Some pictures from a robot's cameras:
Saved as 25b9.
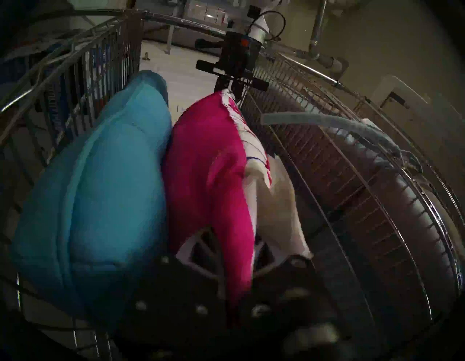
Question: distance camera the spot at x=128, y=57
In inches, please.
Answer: 13.1 inches

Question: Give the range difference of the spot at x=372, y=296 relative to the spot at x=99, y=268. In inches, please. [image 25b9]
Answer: 5.6 inches

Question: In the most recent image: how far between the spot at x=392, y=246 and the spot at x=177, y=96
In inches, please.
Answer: 51.7 inches

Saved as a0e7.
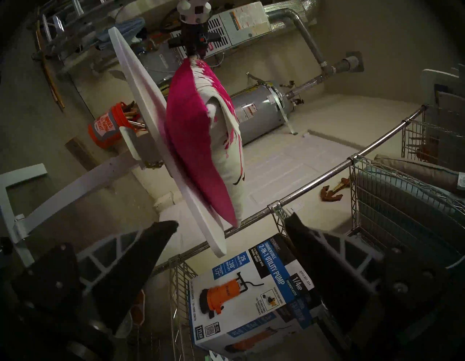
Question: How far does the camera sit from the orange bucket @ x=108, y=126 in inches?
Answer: 54.0 inches

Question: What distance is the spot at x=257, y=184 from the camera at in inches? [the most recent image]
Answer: 66.1 inches

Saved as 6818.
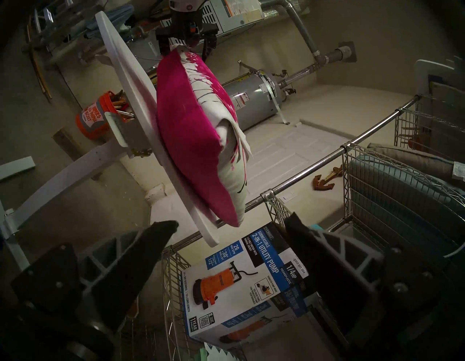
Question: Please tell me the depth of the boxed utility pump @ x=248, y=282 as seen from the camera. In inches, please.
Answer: 16.4 inches

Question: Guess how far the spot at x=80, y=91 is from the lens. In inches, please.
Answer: 54.7 inches

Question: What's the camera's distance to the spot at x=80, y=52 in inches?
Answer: 46.7 inches

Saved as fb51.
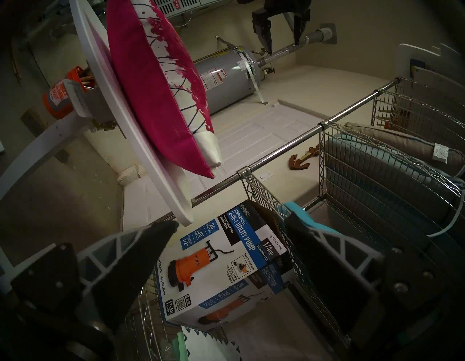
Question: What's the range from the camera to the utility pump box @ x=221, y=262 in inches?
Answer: 16.4 inches

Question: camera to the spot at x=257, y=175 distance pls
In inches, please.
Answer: 49.6 inches

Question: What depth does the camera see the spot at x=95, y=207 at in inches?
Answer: 45.4 inches

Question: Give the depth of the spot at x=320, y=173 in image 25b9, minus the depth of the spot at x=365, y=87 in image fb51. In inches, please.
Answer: -53.0 inches

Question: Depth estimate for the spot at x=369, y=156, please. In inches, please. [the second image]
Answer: 50.0 inches

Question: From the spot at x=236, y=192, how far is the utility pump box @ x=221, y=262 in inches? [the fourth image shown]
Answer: 31.7 inches

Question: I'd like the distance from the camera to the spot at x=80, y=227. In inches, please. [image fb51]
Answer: 36.0 inches

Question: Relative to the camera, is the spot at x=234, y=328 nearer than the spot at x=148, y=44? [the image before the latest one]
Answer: yes

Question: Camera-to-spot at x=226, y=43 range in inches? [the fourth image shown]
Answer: 82.8 inches

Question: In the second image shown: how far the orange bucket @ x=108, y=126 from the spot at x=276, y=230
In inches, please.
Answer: 60.9 inches

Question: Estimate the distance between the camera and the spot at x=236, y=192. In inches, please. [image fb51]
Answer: 47.7 inches

